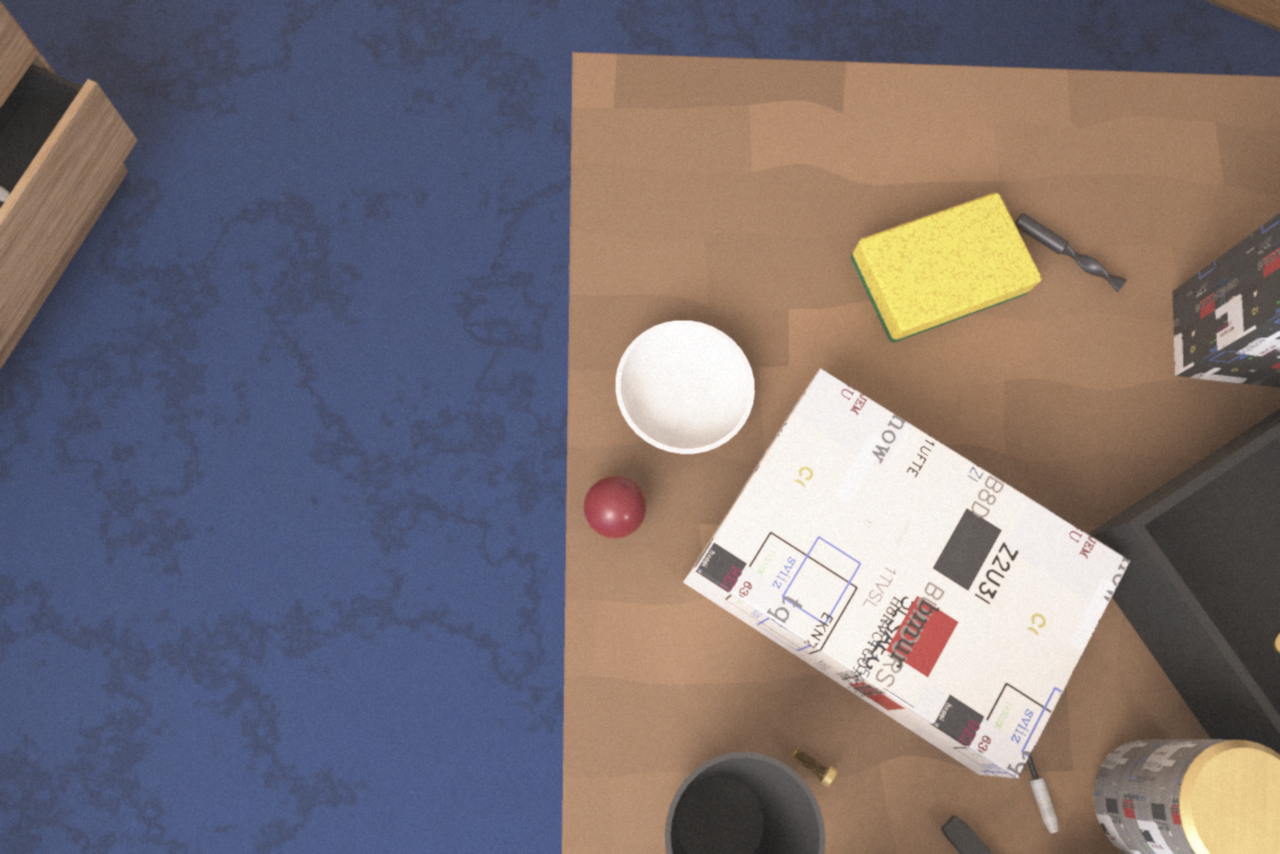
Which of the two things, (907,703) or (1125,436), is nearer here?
(907,703)

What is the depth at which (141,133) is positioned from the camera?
5.590 feet

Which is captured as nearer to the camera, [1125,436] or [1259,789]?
[1259,789]

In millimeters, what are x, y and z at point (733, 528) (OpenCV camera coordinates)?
(55, 60, 666)

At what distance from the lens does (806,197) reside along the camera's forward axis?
0.798 metres

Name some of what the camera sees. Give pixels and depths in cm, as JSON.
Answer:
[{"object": "box", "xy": [910, 577], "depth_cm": 66.5}, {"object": "bolt", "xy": [815, 767], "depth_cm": 68.6}]

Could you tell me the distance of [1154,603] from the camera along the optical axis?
69.3 centimetres

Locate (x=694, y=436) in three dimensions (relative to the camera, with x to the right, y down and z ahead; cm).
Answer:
(3.6, 0.6, 73.9)

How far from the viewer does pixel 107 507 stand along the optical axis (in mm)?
1552

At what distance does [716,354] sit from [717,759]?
0.273m

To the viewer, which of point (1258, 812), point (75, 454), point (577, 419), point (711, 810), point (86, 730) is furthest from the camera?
point (75, 454)

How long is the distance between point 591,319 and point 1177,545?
417mm

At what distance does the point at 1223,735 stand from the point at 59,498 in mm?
1443

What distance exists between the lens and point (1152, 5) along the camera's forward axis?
188.7 cm

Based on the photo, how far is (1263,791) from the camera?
1.969 ft

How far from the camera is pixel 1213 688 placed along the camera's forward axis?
68.2 cm

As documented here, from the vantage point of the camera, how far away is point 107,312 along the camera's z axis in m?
1.626

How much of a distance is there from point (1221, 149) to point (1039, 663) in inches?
16.99
